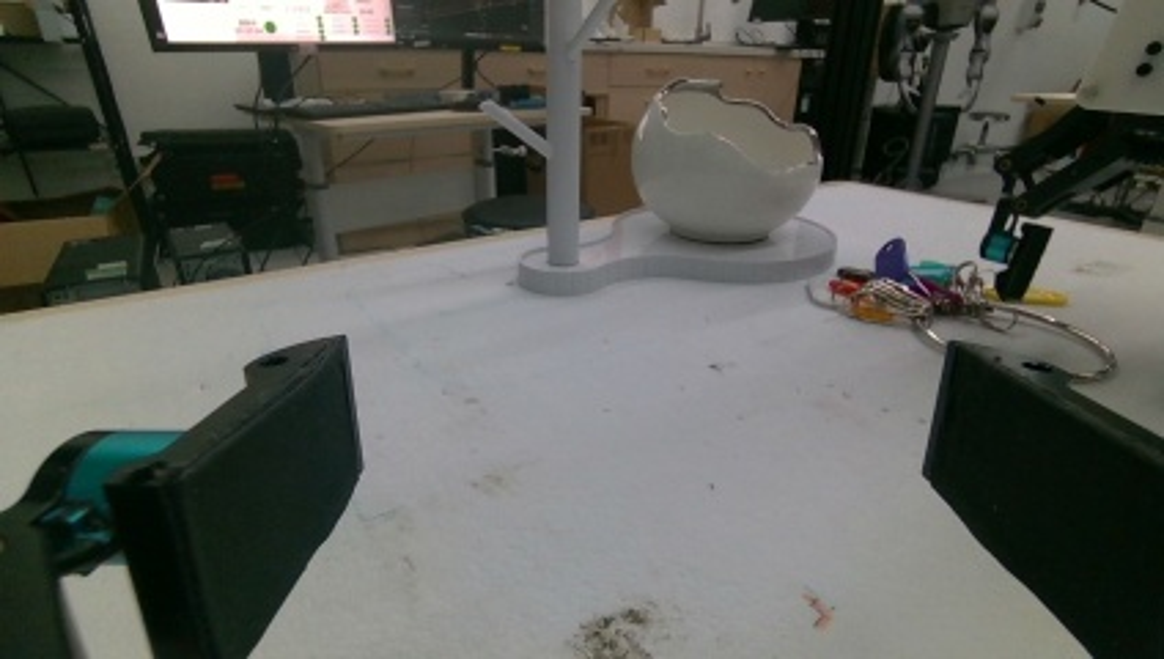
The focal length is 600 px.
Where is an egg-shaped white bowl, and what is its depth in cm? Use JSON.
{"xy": [726, 160], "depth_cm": 37.8}
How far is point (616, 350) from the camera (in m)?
0.30
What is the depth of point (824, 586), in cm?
16.1
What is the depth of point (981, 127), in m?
4.35
